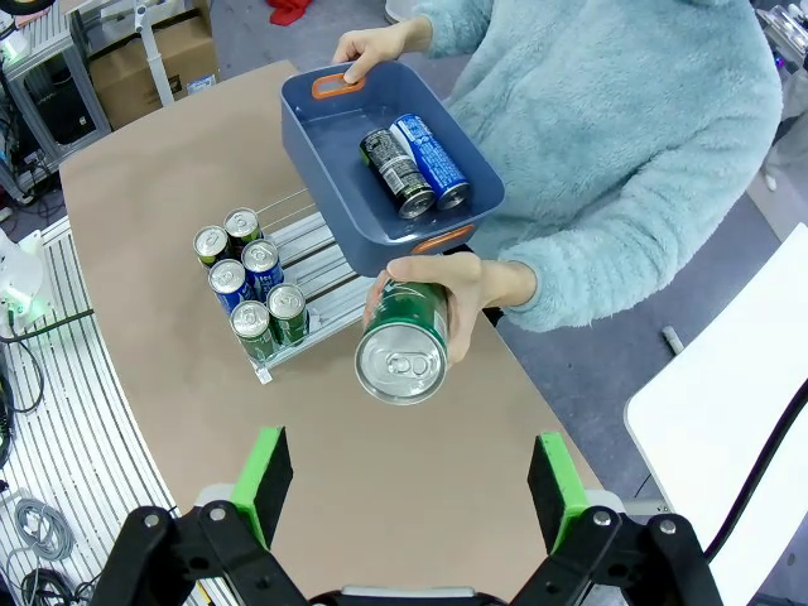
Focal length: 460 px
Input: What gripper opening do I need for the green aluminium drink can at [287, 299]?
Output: 4.9 centimetres
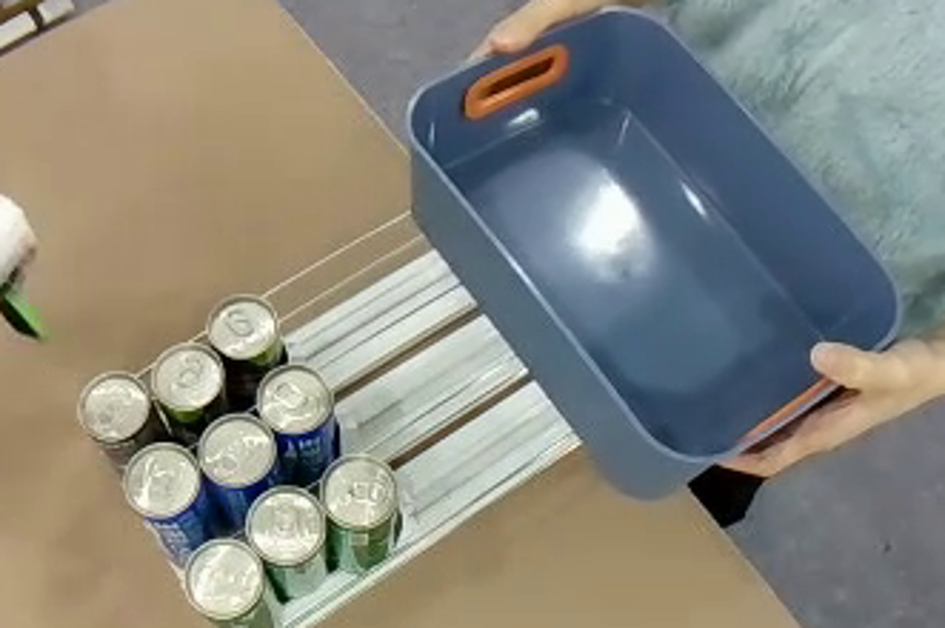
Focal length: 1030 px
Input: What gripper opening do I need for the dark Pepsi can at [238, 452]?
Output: 4.7 centimetres
